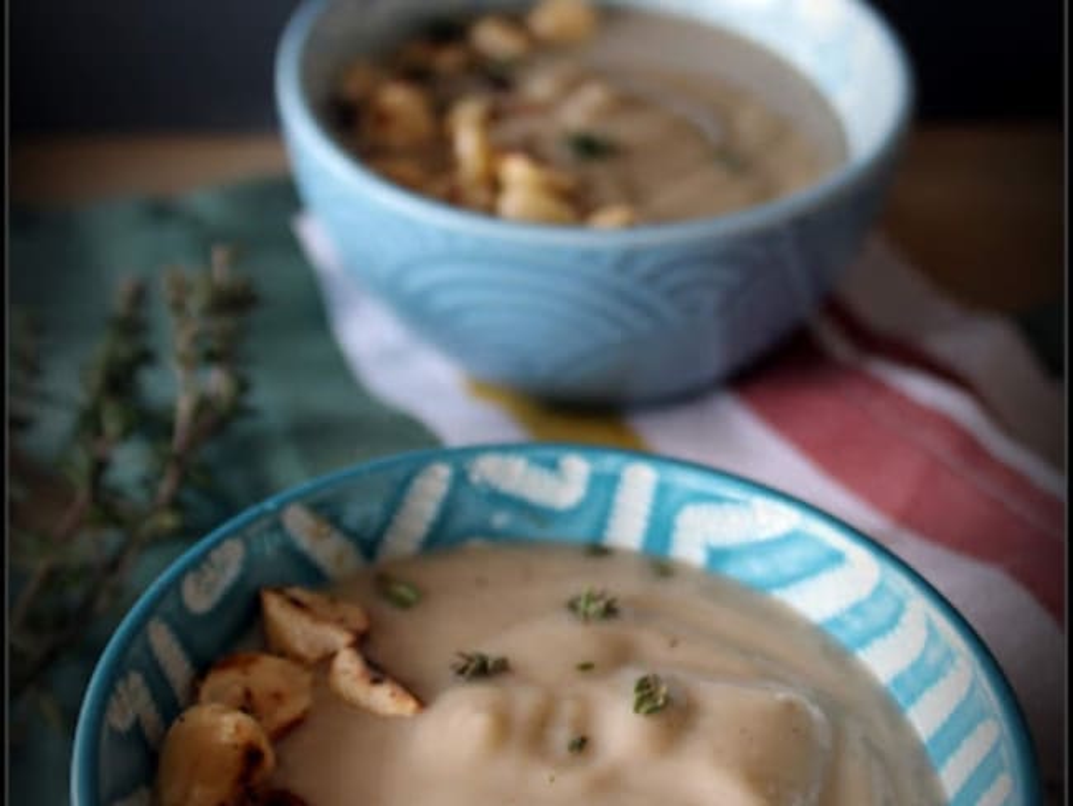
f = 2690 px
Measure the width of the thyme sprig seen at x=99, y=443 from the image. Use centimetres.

The real width of the thyme sprig seen at x=99, y=443 is roughly 2.5 centimetres.

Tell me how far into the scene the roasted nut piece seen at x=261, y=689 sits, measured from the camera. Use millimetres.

Measured from the camera, the roasted nut piece seen at x=261, y=689 is 411 millimetres away.

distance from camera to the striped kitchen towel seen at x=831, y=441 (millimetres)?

Measured from the camera, the striped kitchen towel seen at x=831, y=441 is 531 millimetres away.

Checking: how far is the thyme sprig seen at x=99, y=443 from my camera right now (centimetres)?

The thyme sprig seen at x=99, y=443 has a depth from the camera of 50.2 centimetres.

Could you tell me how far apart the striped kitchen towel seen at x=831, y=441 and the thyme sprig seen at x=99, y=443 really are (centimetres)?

The actual distance between the striped kitchen towel seen at x=831, y=441 and the thyme sprig seen at x=99, y=443 is close to 14.2 centimetres.

